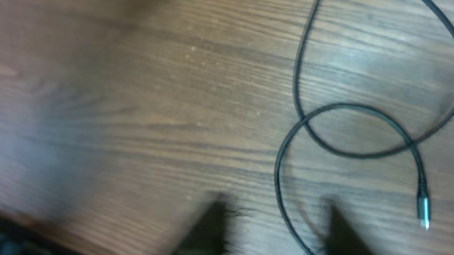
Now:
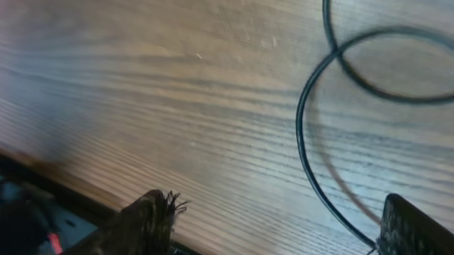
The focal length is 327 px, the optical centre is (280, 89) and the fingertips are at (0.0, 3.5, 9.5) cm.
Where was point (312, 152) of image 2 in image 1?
[287, 200]
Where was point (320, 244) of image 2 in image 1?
out of view
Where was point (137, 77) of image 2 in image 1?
[144, 142]
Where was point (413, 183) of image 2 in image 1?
[365, 222]
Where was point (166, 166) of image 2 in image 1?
[164, 219]
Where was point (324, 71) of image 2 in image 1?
[296, 135]
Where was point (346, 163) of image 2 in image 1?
[314, 208]
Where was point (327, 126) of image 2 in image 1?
[299, 178]
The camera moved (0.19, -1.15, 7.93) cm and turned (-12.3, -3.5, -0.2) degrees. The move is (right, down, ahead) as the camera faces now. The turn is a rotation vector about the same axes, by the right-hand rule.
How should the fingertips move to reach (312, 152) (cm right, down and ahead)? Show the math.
Same point in image 1: (287, 200)
Lens distortion: small
Without the rotation = (287, 200) rotated by (12.3, 3.5, 0.2) degrees = (306, 126)
Parallax in y = 126 − 152 = -26 px
Pixels from centre = 126 − 89 = 37 px
Depth = (focal length × move down − pixels from centre × move ahead) / parallax = (327 × (-1.15) − 37 × 7.93) / (-26) = (-376.05 − 293.41) / (-26) = -669.46 / (-26) = 25.7 cm
Right of the camera = (x − centre x) × depth / focal length = (312 − 280) × 25.7 / 327 = 2.5 cm
Down from the camera = (y − centre y) × depth / focal length = (152 − 89) × 25.7 / 327 = 5.0 cm
Offset = (right, down, depth) − fingertips = (2.5, 5.0, 25.7) − (0.0, 3.5, 9.5) = (2.5, 1.5, 16.2) cm
If I closed now, would that point be between the fingertips? no
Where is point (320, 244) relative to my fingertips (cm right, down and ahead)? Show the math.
Same point in image 1: out of view, so can't triangulate
Depth ≈ 28.1 cm
Right of the camera = (x − centre x) × depth / focal length = (320 − 280) × 28.1 / 327 = 3.4 cm
Down from the camera = (y − centre y) × depth / focal length = (244 − 89) × 28.1 / 327 = 13.3 cm
Offset = (right, down, depth) − fingertips = (3.4, 13.3, 28.1) − (0.0, 3.5, 9.5) = (3.4, 9.8, 18.6) cm
If I closed now, would that point be between the fingertips? no
